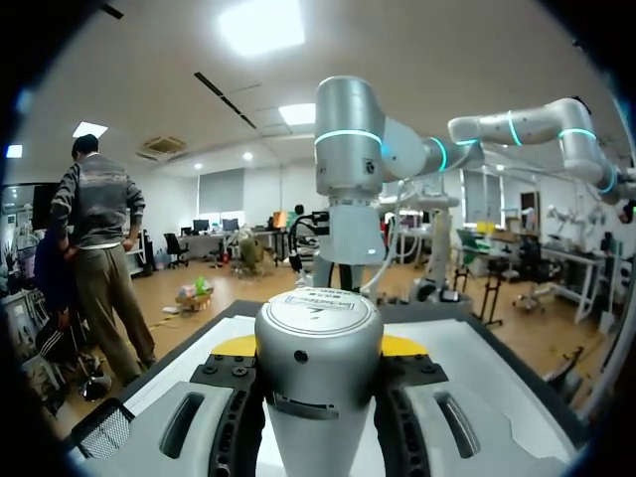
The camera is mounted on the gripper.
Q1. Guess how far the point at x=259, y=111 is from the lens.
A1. Roughly 2503 millimeters

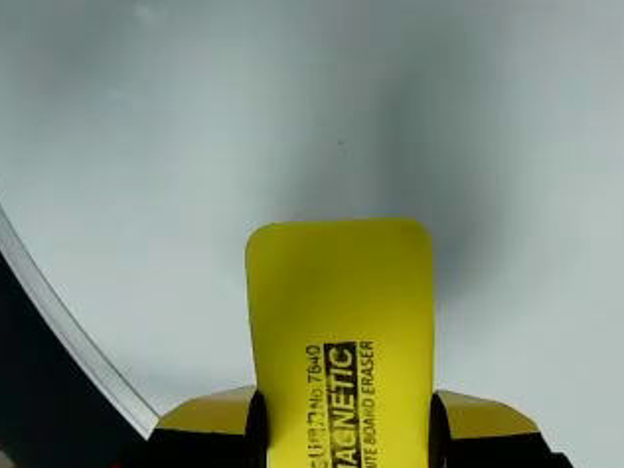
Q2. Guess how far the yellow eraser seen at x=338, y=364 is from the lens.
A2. Roughly 100 millimeters

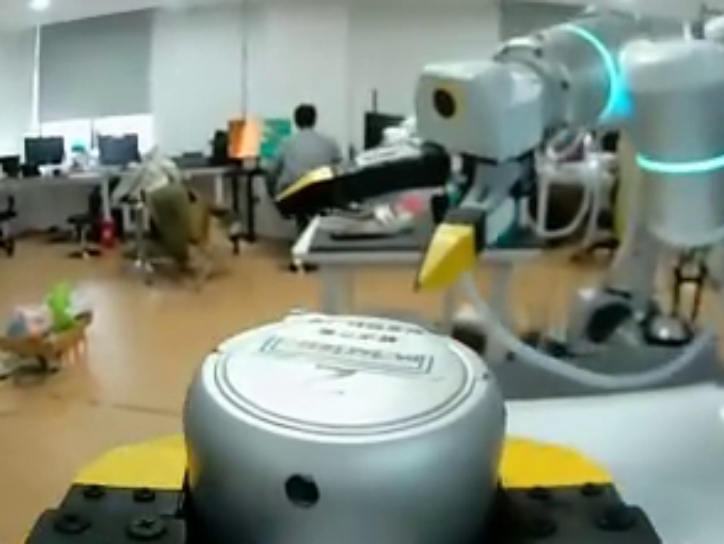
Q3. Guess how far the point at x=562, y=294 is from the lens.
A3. Roughly 3312 millimeters

